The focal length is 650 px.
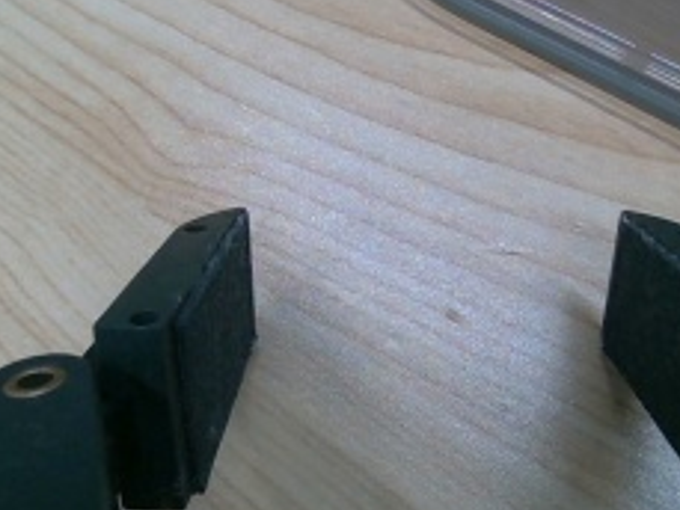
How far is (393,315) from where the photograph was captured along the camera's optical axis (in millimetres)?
108

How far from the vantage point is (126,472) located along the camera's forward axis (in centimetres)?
6.9

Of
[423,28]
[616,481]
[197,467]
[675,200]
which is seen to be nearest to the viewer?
[197,467]

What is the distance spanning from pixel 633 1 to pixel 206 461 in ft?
0.43

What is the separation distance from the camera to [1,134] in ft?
0.43

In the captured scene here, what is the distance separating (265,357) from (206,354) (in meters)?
0.03

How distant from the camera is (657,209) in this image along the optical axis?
115 millimetres

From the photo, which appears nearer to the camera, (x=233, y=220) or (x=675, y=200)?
(x=233, y=220)

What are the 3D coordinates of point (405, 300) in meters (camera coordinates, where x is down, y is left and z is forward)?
(0.008, -0.011, 0.109)

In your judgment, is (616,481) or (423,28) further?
(423,28)

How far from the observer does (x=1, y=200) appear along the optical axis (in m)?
0.12

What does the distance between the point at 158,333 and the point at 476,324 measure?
0.192 ft

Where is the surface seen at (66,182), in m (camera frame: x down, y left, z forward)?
(-0.014, 0.051, 0.124)

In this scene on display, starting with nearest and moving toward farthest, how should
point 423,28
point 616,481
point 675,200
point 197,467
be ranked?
point 197,467 → point 616,481 → point 675,200 → point 423,28

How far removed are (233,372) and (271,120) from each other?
0.06 m

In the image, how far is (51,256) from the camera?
0.12 metres

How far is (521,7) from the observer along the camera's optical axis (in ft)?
0.45

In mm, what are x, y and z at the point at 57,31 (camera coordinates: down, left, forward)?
(-49, 61, 143)

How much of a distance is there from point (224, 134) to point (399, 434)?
6.6 cm

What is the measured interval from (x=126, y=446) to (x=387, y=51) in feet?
0.32

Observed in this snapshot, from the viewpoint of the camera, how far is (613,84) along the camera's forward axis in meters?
0.13

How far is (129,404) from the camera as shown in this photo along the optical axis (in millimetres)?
67

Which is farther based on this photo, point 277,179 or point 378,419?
point 277,179
